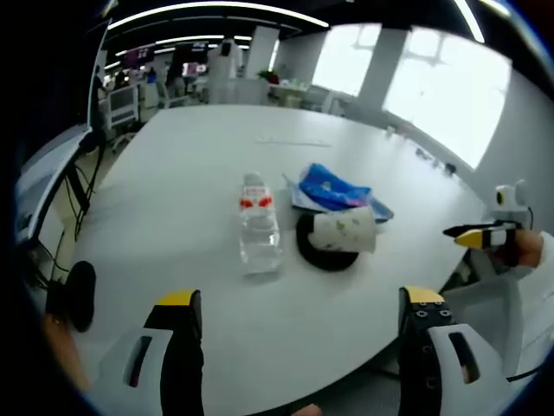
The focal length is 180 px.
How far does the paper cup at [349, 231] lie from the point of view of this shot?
9.0 inches.

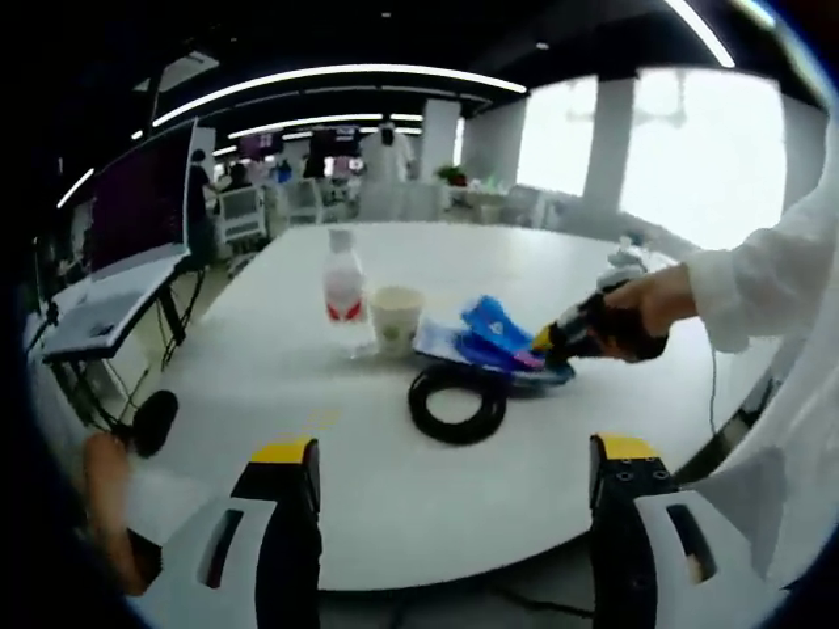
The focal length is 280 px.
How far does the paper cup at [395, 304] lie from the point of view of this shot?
14.2 inches.

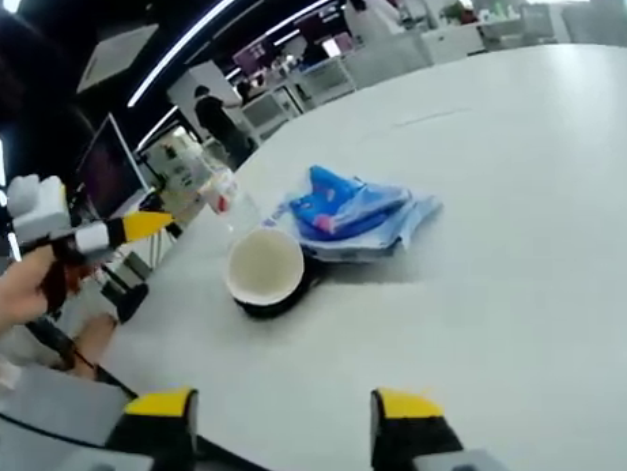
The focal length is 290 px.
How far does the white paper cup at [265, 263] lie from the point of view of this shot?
10.9 inches.

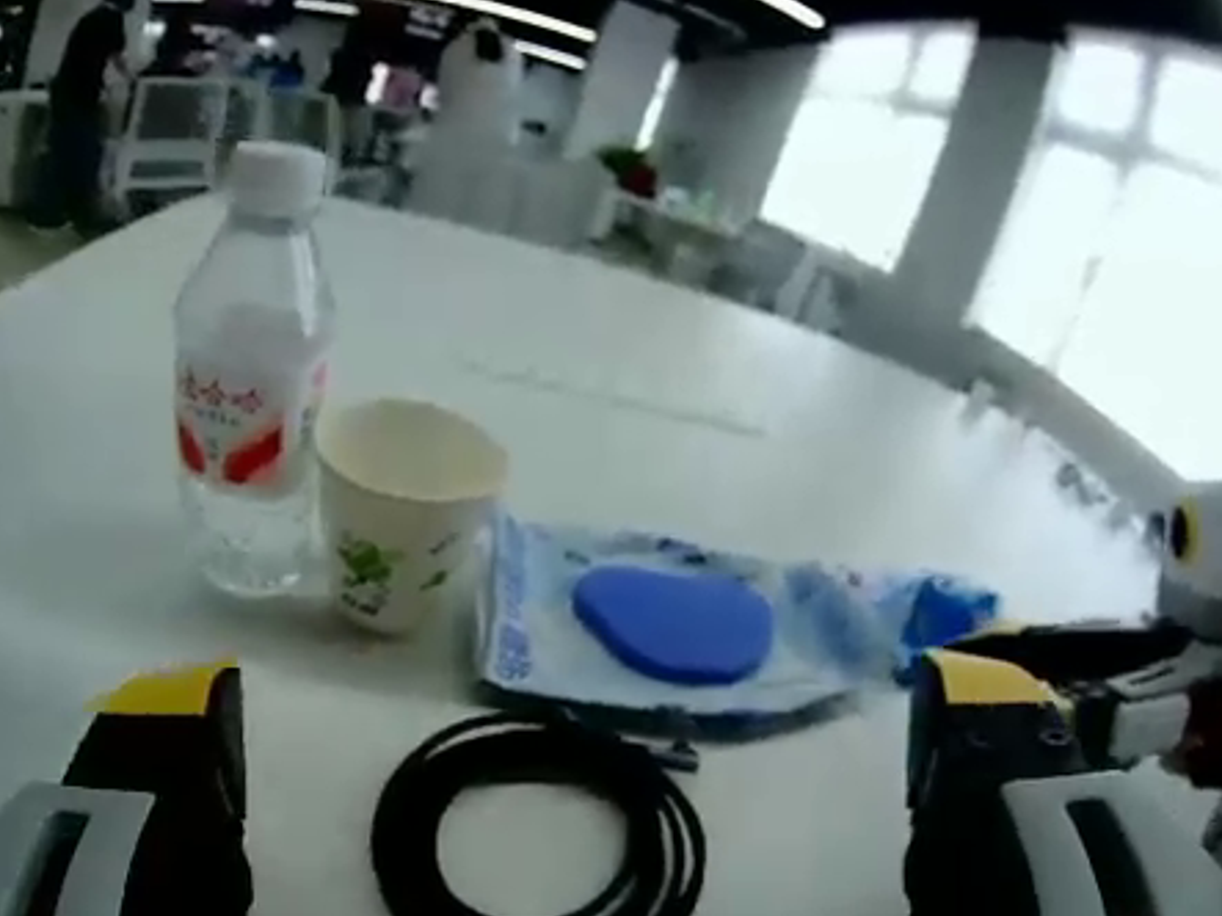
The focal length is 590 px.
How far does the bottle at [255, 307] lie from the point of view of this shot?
6.5 inches.

